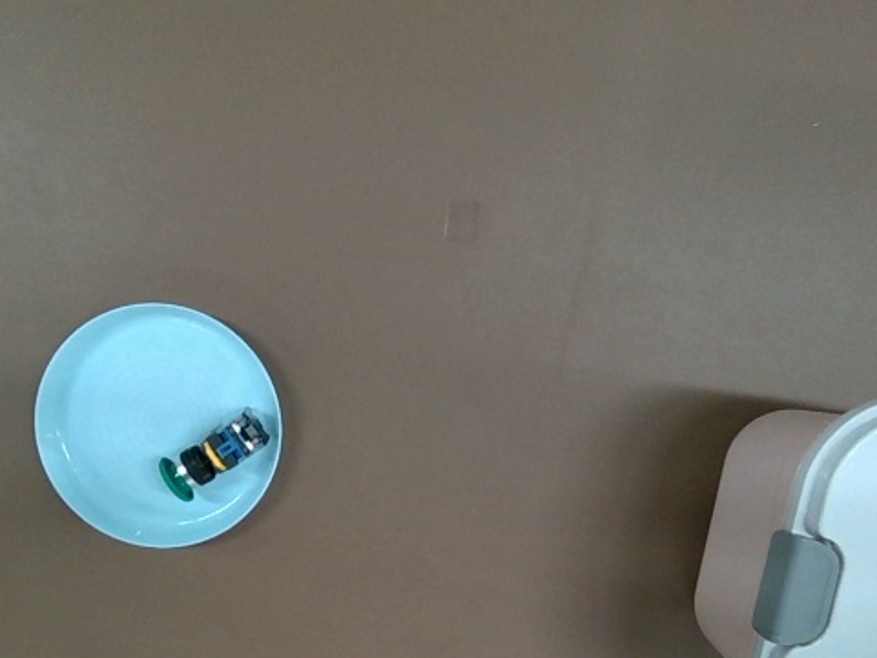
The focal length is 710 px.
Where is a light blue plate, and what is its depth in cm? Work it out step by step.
Pixel: (139, 385)
Edge pixels: (35, 425), (281, 425)
Apparent span = 281 - 35 = 246 px
Physical span ~ 18.5 cm
Distance from the camera = focal length * physical span / apparent span = 710 * 18.5 / 246 = 53.4 cm
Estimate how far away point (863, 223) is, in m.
0.514
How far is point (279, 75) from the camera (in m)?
0.500
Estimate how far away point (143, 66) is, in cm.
49.9
